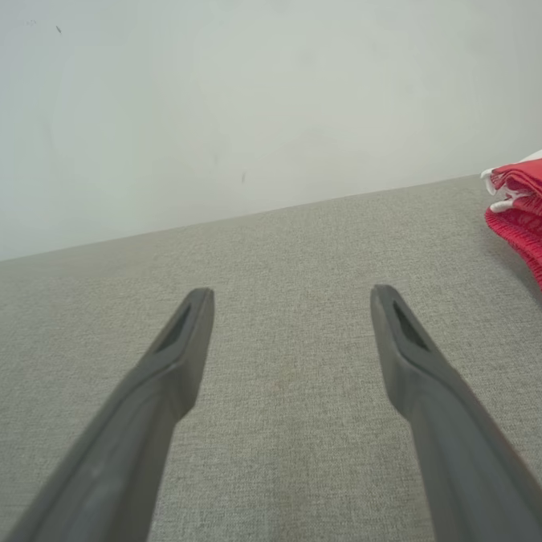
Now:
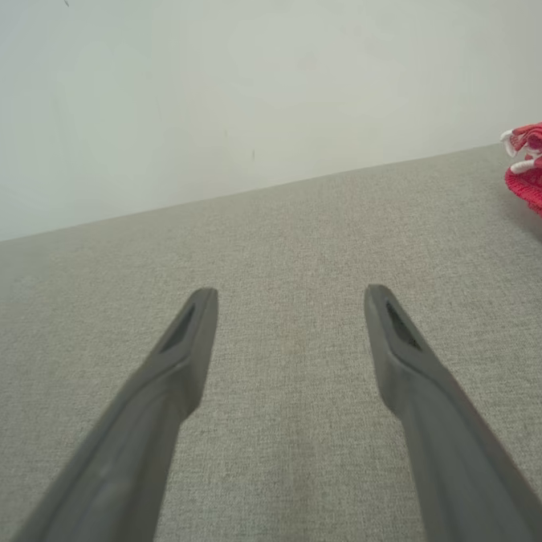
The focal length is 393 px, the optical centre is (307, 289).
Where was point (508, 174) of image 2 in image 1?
[488, 213]
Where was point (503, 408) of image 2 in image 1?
hidden
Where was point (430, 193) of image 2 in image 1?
[414, 225]
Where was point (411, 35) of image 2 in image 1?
[398, 66]
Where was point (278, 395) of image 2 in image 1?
[256, 439]
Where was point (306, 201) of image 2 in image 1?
[292, 231]
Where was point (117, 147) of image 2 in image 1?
[107, 170]
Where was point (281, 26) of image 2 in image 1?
[270, 56]
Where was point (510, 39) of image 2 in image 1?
[494, 70]
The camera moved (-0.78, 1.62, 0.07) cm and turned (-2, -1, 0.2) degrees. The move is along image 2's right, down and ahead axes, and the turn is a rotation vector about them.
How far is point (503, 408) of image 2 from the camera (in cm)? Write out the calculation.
Match in image 1: hidden, so can't triangulate
Estimated depth ~ 18.4 cm
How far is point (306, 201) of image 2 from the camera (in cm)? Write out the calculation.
Match in image 1: (292, 231)
Lens distortion: small
With the camera's turn undone = (292, 231) rotated by (2, 1, -0.2) degrees = (299, 217)
Parallax in y = 217 - 201 = 16 px
Pixels from centre = 217 - 289 = -72 px
Depth = (focal length * move down - pixels from centre * move ahead) / parallax = (393 * 1.62 - (-72) * 0.07) / 16 = (636.66 - (-5.04)) / 16 = 641.7 / 16 = 40.1 cm
